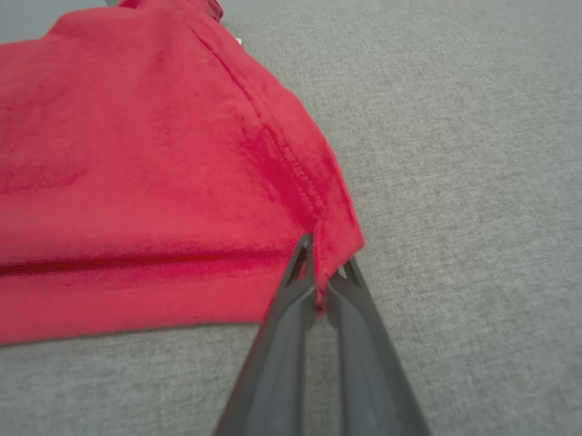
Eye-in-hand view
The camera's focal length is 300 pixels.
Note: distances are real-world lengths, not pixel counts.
(1) Please give distance of the point at (448, 240) from the point at (161, 126).
Solution: approx. 132 mm
(2) Work out how far the point at (505, 278) is from the camera's viewpoint.
Solution: approx. 97 mm
(3) In this picture, how far from the camera is the point at (518, 219)?
Solution: approx. 108 mm
